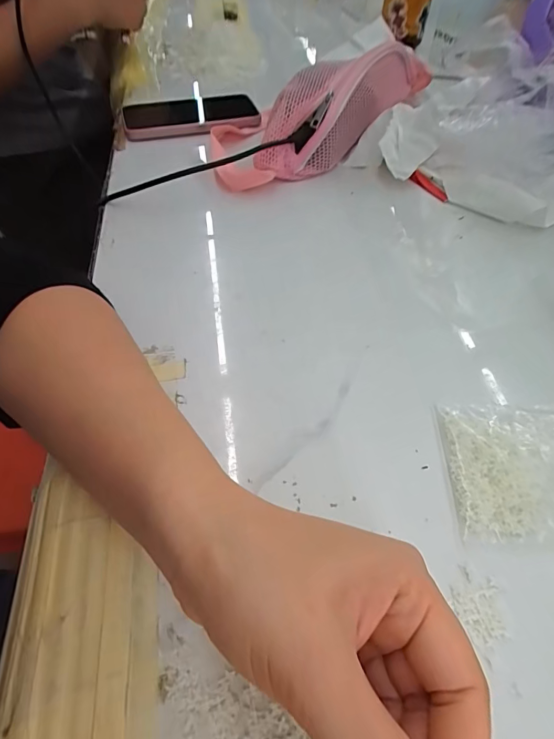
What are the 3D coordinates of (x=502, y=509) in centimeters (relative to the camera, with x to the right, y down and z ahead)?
(12.8, 8.0, 23.5)

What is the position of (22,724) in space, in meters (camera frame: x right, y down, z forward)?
(-0.108, 0.150, 0.175)

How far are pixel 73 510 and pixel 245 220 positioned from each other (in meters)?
0.339

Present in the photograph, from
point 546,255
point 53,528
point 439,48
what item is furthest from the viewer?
point 439,48

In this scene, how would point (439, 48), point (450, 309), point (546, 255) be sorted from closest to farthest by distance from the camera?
point (546, 255) → point (450, 309) → point (439, 48)

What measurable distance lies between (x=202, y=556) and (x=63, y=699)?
0.110 m

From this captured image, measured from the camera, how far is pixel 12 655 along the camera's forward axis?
19.2 cm

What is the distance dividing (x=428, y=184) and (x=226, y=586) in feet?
1.473

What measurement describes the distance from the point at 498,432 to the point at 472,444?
0.065 ft

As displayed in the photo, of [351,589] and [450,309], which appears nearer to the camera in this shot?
[351,589]

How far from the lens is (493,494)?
9.41 inches

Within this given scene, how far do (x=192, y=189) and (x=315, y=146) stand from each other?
0.433 feet

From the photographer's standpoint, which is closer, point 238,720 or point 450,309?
point 238,720

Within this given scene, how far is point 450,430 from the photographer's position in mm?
266

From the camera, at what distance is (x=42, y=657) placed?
0.188m

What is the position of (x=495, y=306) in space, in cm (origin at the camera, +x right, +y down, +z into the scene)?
(25.4, -7.3, 48.1)

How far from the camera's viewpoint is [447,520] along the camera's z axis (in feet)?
0.771

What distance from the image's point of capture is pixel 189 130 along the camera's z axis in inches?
19.10

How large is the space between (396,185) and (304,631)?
428mm

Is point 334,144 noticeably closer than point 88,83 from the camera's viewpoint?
Yes

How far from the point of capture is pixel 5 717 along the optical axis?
0.177 meters

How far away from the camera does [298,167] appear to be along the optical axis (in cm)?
43.2

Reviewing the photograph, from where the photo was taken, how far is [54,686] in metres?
0.180
